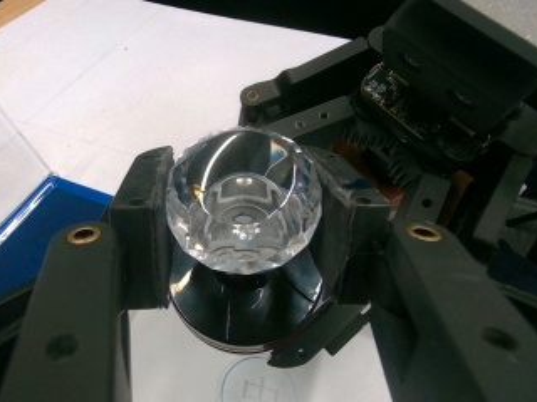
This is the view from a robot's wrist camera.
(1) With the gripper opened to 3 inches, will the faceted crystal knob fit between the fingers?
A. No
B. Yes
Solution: B
